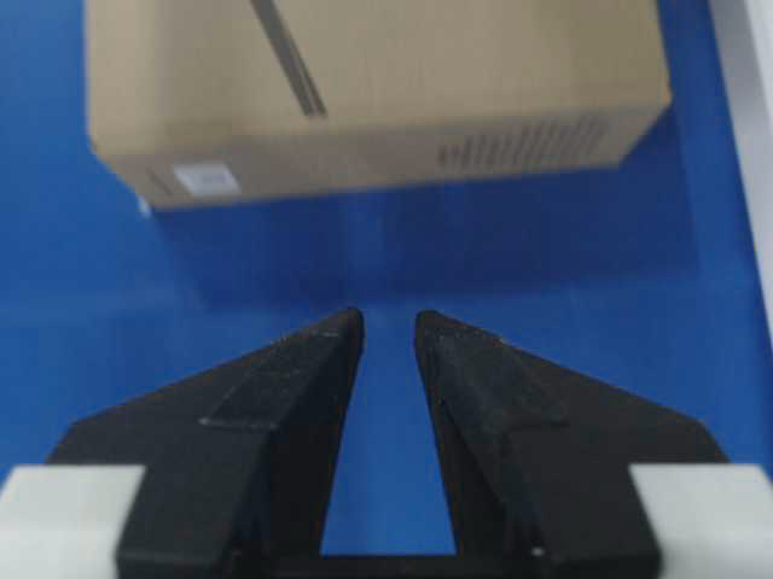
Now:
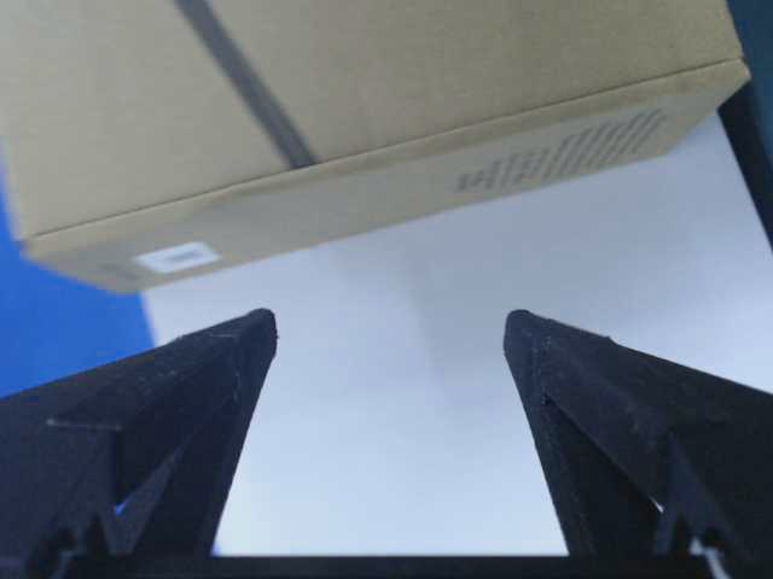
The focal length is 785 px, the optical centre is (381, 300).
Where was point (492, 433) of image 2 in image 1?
out of view
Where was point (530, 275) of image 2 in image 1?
out of view
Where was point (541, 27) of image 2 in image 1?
out of view
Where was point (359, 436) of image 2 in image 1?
out of view
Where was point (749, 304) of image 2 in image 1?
out of view
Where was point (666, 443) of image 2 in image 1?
on the gripper
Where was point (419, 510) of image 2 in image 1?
out of view
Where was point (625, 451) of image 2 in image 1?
on the gripper
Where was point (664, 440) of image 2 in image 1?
on the gripper
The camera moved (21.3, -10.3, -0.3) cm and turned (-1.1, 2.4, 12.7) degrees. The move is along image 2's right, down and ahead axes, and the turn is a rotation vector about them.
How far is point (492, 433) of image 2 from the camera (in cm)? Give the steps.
In image 1: out of view, so can't triangulate
Estimated depth ≈ 29.8 cm
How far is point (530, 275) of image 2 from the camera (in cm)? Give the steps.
In image 1: out of view, so can't triangulate
Estimated depth ≈ 30.5 cm
